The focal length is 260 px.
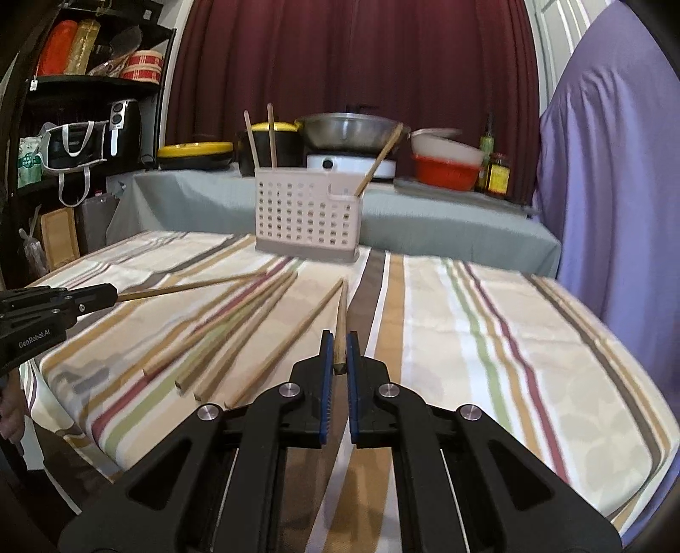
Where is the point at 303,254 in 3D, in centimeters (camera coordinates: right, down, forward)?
(-6.2, -3.4, 43.6)

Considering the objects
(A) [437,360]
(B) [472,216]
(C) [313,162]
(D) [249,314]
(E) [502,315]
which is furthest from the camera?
(C) [313,162]

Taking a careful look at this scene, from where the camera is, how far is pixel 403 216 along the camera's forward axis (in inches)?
21.06

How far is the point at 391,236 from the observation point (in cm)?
55.5

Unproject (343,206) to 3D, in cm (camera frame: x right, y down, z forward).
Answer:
(0.5, -10.5, 39.5)

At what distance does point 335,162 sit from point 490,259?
42.9 centimetres

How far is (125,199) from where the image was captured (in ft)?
2.250

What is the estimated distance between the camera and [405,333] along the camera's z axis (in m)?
0.253

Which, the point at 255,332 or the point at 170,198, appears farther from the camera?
the point at 170,198

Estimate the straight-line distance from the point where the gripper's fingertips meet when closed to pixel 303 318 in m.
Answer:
0.142

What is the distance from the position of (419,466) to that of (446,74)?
1.208 metres

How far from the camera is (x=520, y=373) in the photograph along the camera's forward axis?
0.617 feet

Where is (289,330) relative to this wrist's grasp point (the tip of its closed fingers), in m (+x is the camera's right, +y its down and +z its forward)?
(-0.049, 0.017, 0.115)

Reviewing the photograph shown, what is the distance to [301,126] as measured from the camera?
24.51 inches

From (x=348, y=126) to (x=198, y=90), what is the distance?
103.1 centimetres

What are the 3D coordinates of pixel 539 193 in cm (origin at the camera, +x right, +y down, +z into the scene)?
(71.3, -28.9, 70.6)

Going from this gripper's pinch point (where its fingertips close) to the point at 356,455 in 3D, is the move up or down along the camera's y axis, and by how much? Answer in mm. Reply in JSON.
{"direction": "down", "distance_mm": 71}

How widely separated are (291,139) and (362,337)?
67.0 cm

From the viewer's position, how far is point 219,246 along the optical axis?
464mm

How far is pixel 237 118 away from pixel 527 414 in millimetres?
1369

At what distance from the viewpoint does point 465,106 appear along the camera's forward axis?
0.826 meters

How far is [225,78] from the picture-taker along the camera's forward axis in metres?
0.947

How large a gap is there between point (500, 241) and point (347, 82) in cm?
87.6

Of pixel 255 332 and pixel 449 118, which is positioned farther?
pixel 449 118

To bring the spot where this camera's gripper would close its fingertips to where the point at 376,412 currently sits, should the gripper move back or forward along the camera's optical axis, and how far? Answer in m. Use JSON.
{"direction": "back", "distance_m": 0.060}

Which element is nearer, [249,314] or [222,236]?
[249,314]

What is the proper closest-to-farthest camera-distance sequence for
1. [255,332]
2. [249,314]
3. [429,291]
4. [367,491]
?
[367,491]
[255,332]
[249,314]
[429,291]
